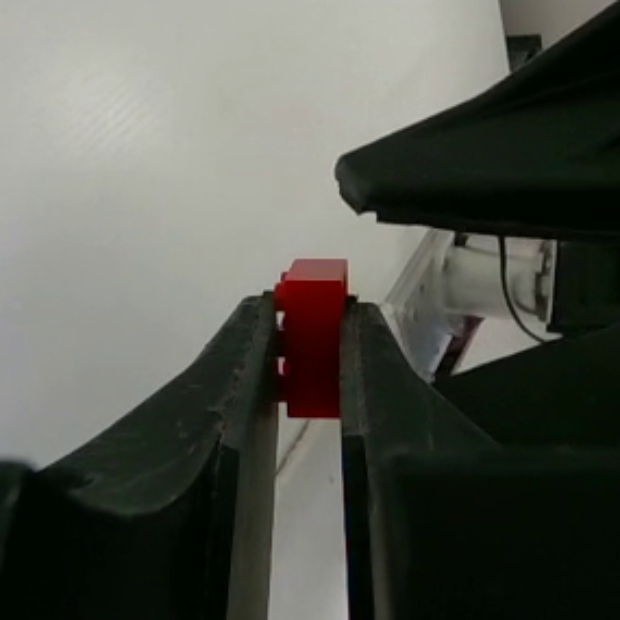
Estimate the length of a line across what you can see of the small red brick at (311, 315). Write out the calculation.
Physical span ≈ 2.6 cm
Edges: (311, 259), (311, 418)
Span in pixels = 418 - 259 = 159 px
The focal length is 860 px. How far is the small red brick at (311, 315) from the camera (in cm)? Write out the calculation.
Distance from the camera = focal length × physical span / span in pixels = 860 × 2.6 / 159 = 14.1 cm
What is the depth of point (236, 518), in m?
0.08
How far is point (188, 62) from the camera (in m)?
0.40
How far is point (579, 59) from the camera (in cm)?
14.4
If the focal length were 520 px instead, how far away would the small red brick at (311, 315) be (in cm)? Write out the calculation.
Distance from the camera = focal length × physical span / span in pixels = 520 × 2.6 / 159 = 8.5 cm
